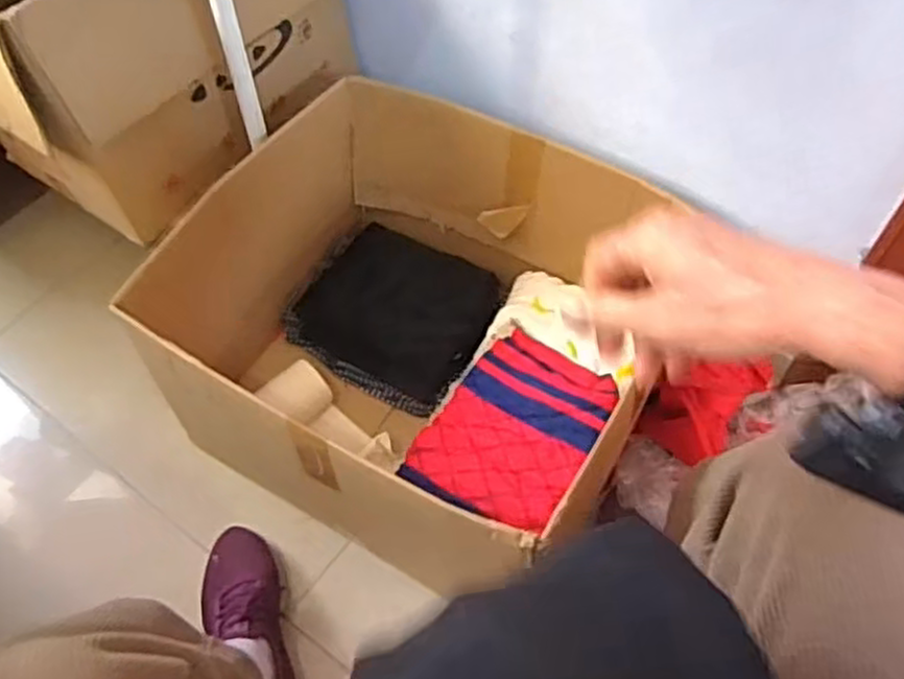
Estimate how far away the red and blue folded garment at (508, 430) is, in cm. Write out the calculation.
Edge pixels: (555, 349), (463, 509)
Physical size ≈ 21.1 cm
Size in pixels = sqrt((555 - 463)^2 + (509 - 349)^2) = 185 px
Focal length ≈ 790 px
Depth = focal length * physical size / size in pixels = 790 * 21.1 / 185 = 90.1 cm
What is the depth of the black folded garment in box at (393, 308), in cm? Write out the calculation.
Edge pixels: (316, 274), (471, 359)
Physical size ≈ 24.1 cm
Size in pixels = sqrt((471 - 316)^2 + (359 - 274)^2) = 177 px
Depth = focal length * physical size / size in pixels = 790 * 24.1 / 177 = 107.6 cm
